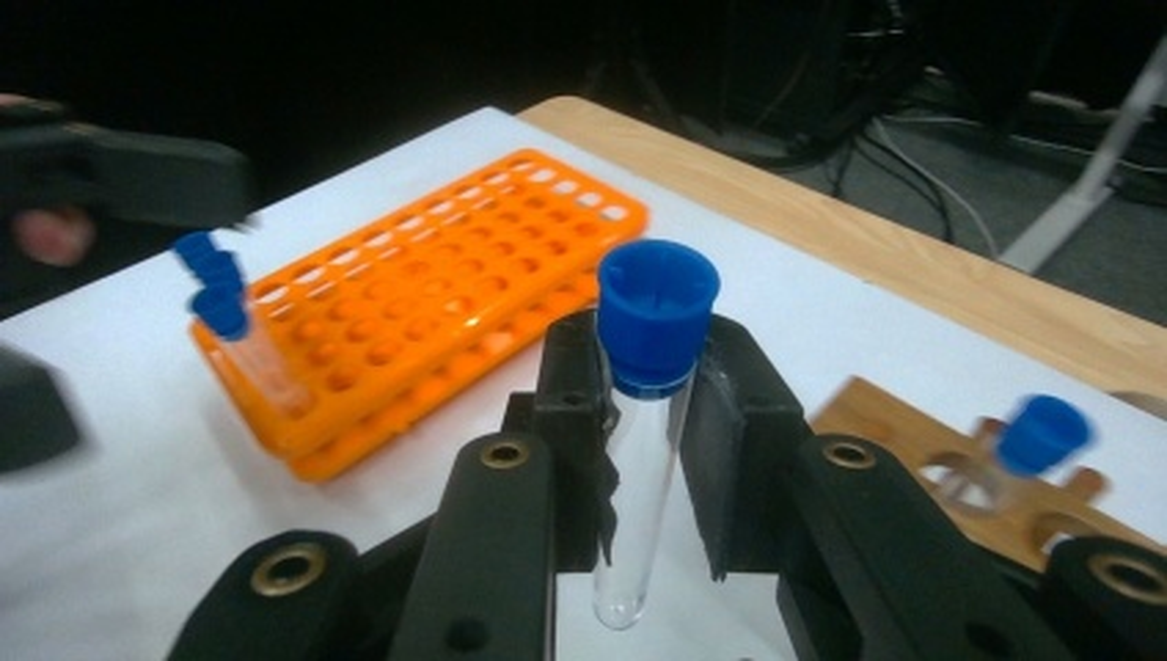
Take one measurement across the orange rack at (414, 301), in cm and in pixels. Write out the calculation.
True span ≈ 23.9 cm
Opposite edges: (243, 413), (599, 182)
Apparent span = √((599 − 243)² + (413 − 182)²) = 424 px
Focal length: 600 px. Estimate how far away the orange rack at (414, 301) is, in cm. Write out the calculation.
Depth = focal length × true span ÷ apparent span = 600 × 23.9 ÷ 424 = 33.8 cm
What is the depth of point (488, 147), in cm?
53.2
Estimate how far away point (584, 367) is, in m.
0.08
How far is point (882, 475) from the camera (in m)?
0.07
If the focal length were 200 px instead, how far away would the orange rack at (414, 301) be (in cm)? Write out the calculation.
Depth = focal length × true span ÷ apparent span = 200 × 23.9 ÷ 424 = 11.3 cm
